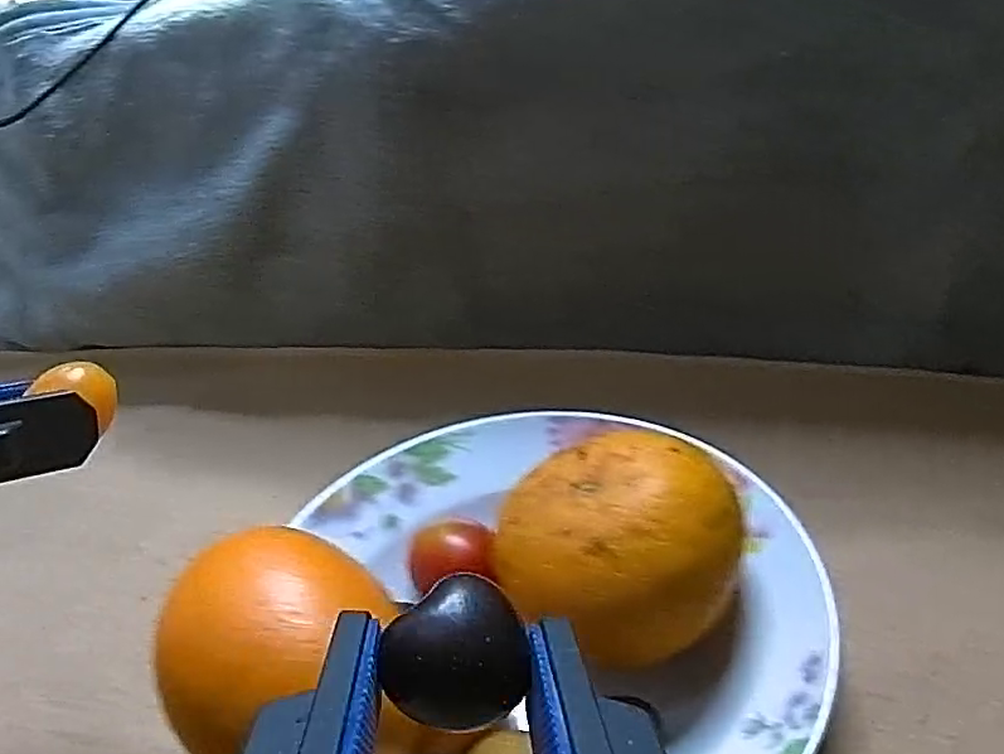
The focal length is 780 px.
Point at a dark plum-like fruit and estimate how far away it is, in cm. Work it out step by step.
Location: (452, 652)
Endpoints: (400, 710), (516, 614)
Apparent size = sqrt((516 - 400)^2 + (710 - 614)^2) = 151 px
True size: about 2.4 cm
Depth = focal length * true size / apparent size = 780 * 2.4 / 151 = 12.4 cm
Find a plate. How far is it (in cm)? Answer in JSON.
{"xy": [799, 656], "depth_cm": 19.4}
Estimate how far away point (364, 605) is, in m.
0.175
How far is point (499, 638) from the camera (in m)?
0.117
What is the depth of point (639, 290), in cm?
30.4
